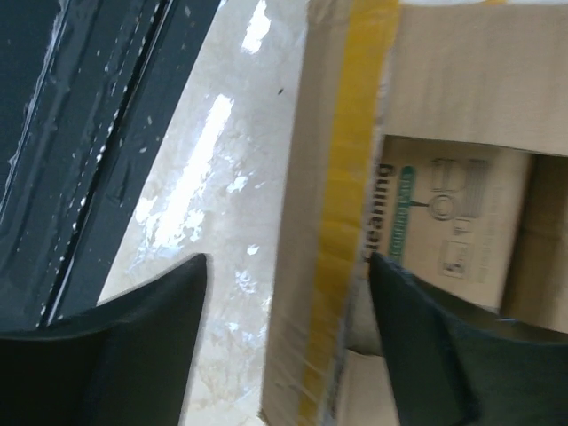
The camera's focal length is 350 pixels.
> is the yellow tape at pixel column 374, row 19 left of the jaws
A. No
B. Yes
A
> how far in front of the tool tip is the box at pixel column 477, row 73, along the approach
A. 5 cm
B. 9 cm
A
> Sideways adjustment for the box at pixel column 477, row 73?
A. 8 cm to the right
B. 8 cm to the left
A
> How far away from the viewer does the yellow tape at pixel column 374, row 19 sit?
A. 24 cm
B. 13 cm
B
